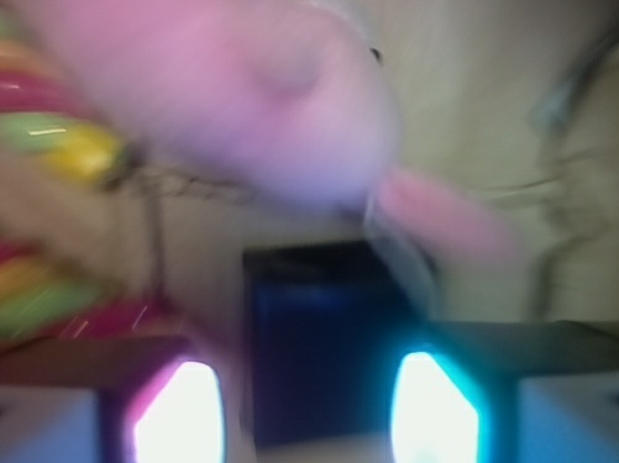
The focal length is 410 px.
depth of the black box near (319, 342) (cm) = 9.4
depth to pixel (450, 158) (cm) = 9.9
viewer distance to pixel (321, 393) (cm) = 9.8
